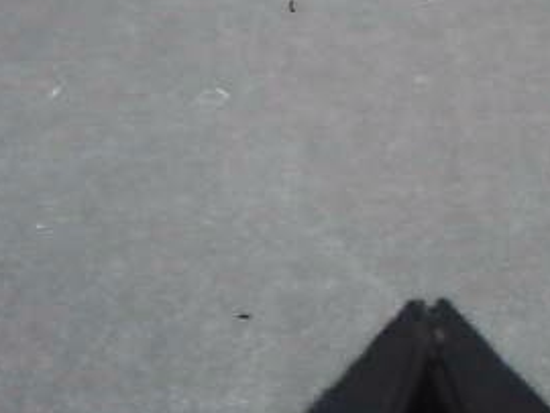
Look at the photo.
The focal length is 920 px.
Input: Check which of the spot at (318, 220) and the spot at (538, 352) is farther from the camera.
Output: The spot at (318, 220) sits farther back.
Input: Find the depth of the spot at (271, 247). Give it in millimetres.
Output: 341 millimetres from the camera.
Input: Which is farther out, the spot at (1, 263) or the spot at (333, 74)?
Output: The spot at (333, 74) is further.
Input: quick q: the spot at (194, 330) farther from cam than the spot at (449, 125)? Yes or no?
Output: No.
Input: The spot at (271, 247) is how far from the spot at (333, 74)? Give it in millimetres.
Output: Best guess: 129 millimetres.
